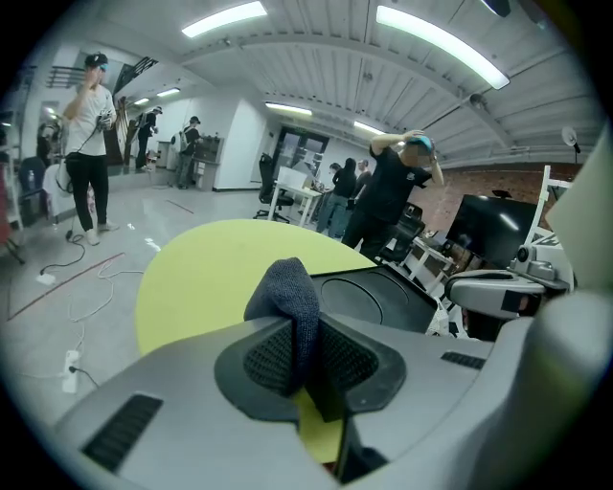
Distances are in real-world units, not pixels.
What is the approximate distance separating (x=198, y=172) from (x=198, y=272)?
148.76 inches

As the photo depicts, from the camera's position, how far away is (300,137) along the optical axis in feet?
15.039

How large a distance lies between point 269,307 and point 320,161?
553.0 centimetres

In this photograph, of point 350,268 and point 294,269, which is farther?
point 350,268

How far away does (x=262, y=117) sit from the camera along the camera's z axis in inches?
136.69

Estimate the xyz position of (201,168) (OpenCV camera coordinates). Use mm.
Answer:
(-2336, -1679, 2704)

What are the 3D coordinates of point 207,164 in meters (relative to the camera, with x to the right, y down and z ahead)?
(-2.208, -1.791, 2.725)

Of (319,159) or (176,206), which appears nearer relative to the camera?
(176,206)

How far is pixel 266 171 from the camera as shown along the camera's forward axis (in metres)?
2.222

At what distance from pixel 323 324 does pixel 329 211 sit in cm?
283.4

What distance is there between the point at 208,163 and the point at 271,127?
2.717 meters

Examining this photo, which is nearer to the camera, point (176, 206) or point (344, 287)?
point (344, 287)

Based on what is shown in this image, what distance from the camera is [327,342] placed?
0.085m

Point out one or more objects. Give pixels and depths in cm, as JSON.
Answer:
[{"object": "box", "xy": [374, 297], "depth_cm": 18.9}, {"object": "cloth", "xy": [288, 293], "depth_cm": 8.8}]

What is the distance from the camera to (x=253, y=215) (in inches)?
103.20

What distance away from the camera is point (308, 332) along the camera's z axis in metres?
0.084

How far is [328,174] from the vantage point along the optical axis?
4.810 m

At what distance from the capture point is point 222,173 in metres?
3.169
